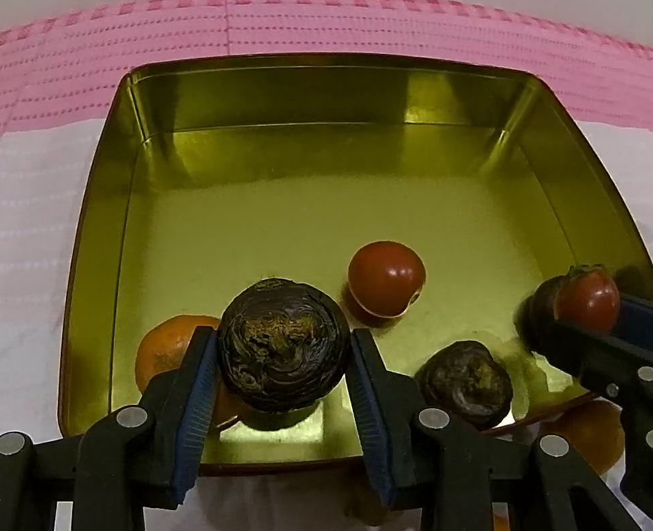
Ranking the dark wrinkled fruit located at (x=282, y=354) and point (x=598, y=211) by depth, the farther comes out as point (x=598, y=211).
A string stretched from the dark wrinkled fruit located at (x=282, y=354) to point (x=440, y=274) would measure 10.9 cm.
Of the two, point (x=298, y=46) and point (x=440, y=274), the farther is point (x=298, y=46).
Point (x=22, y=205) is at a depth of 17.8 cm.
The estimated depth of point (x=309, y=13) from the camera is 29.0 cm.
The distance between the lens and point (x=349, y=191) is 20.7 cm.
